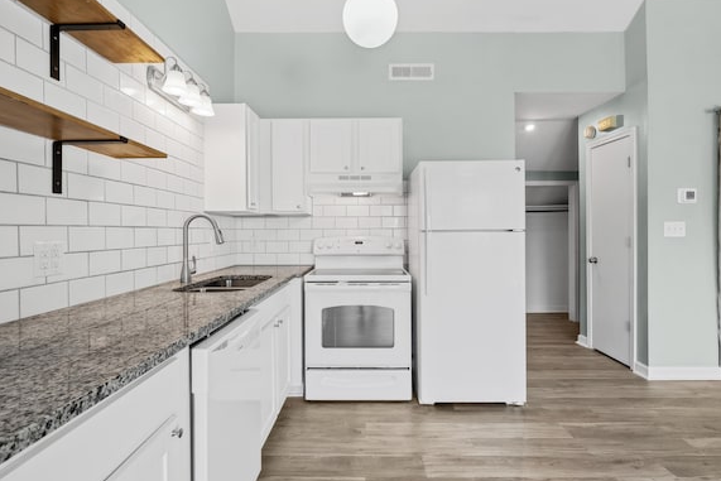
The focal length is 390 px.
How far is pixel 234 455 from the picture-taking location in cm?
145

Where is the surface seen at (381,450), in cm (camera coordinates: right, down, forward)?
(12, 117, 223)

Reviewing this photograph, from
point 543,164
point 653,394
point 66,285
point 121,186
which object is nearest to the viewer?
point 66,285

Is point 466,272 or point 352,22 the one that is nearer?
point 352,22

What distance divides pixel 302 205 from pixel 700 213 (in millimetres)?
3268

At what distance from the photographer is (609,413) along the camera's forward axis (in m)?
2.64

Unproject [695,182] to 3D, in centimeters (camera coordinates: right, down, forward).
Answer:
(275, -48, 323)

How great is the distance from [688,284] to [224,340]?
3687 millimetres

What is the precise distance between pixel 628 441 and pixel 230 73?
3928 mm

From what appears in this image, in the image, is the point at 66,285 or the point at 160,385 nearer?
the point at 160,385

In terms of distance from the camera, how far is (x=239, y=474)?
1.50 m

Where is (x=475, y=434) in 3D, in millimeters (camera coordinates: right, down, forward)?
(692, 1169, 2399)

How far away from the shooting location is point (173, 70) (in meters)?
2.03

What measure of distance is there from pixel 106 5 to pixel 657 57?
3913 millimetres

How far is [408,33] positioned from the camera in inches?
138

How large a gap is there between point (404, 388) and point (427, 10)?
308 centimetres

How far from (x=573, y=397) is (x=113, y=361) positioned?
3.05m

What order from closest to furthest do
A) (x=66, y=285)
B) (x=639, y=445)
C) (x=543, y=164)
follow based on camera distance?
1. (x=66, y=285)
2. (x=639, y=445)
3. (x=543, y=164)

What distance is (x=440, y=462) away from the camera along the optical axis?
2.11 metres

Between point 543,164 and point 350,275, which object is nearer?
point 350,275

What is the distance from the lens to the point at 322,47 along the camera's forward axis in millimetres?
3516

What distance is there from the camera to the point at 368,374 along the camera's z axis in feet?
9.25

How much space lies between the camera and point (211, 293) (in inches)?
73.3
